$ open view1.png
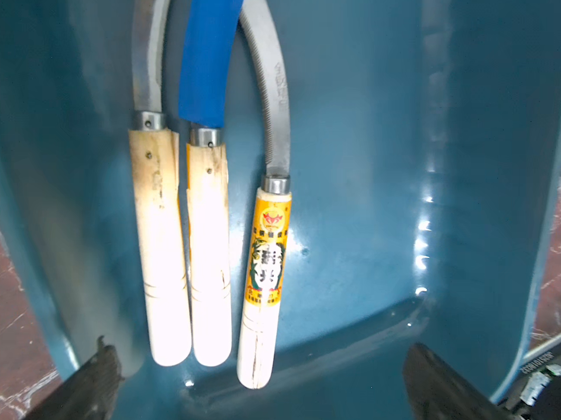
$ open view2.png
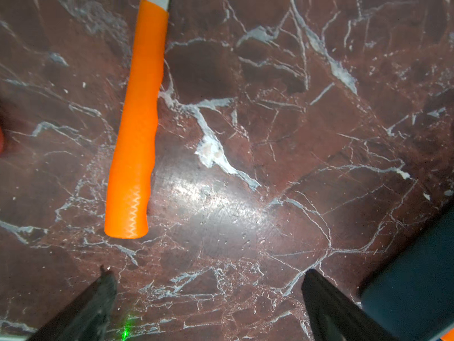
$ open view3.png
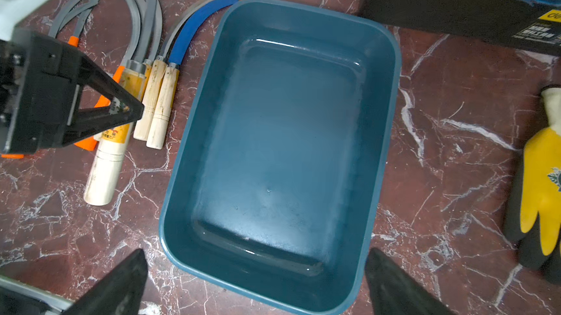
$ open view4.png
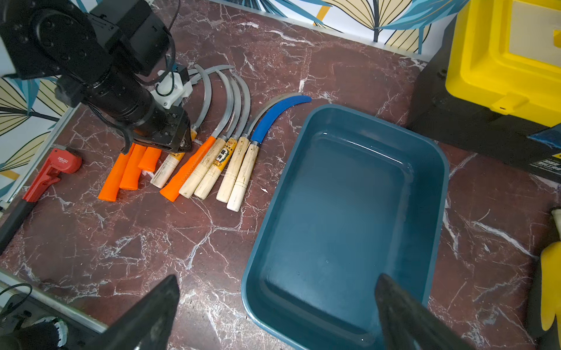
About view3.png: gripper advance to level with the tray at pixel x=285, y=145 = 239 millimetres
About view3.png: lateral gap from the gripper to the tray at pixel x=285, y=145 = 46 millimetres to the right
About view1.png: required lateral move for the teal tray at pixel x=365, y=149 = right
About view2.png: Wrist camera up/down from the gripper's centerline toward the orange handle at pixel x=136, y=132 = up
